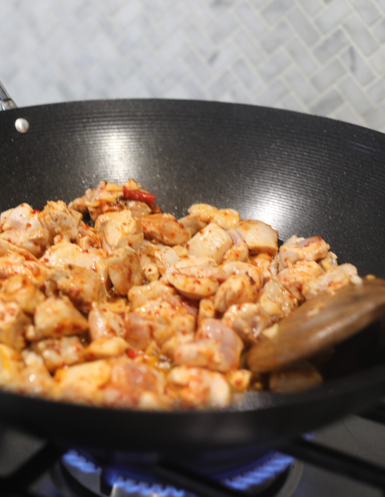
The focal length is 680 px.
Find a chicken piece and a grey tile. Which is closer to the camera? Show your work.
Chicken piece: at (211, 348), depth ≈ 39.6 cm
Grey tile: at (361, 35), depth ≈ 66.4 cm
Compare the depths: 39.6 < 66.4
Closer: chicken piece
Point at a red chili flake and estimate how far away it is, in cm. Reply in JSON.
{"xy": [138, 195], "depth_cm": 54.5}
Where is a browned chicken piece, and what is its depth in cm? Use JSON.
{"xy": [56, 319], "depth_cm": 40.1}
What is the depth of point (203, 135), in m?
0.578
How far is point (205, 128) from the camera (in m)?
0.579
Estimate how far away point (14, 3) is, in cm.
79.7
